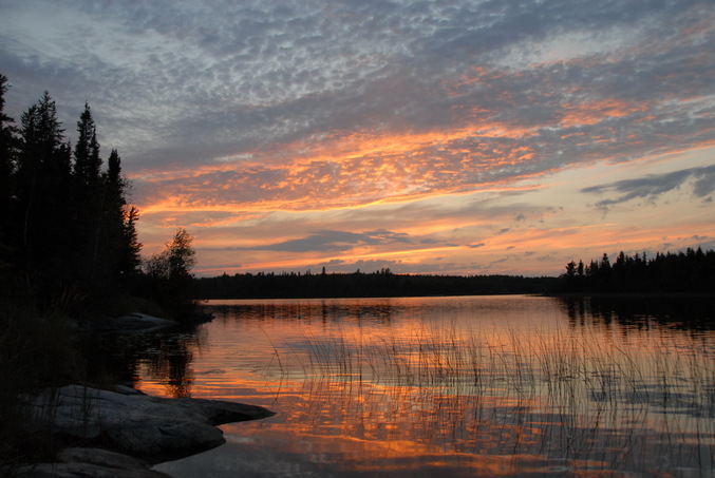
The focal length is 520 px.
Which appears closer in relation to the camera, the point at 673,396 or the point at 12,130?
the point at 673,396

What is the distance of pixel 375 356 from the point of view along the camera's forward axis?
25.5 meters

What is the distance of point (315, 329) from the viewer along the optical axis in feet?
145

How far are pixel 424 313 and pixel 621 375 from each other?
150ft

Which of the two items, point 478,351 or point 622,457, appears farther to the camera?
point 478,351

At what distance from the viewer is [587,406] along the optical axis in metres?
14.0

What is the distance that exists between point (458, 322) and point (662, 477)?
127 ft

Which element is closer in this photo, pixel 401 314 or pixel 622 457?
pixel 622 457

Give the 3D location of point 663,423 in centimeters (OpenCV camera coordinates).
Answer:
(721, 435, 1212)

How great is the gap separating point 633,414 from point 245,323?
4856 cm

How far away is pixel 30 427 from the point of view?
8039mm

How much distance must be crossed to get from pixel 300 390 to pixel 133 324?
41270mm

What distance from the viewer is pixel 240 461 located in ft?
31.6

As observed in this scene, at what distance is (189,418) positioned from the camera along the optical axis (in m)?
11.5

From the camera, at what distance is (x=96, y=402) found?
10781 mm

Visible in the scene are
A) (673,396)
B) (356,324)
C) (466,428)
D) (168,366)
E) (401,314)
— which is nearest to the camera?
(466,428)

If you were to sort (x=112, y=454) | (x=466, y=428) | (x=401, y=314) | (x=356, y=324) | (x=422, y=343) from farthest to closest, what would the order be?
(x=401, y=314)
(x=356, y=324)
(x=422, y=343)
(x=466, y=428)
(x=112, y=454)

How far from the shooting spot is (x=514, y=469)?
29.7 ft

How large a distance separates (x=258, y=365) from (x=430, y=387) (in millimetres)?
9389

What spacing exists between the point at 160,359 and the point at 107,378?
12009 millimetres

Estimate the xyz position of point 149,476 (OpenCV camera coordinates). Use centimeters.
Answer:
(-326, 372, 806)

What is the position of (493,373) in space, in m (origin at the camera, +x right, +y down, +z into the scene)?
(5.20, 5.12, 19.66)

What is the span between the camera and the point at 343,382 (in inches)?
722
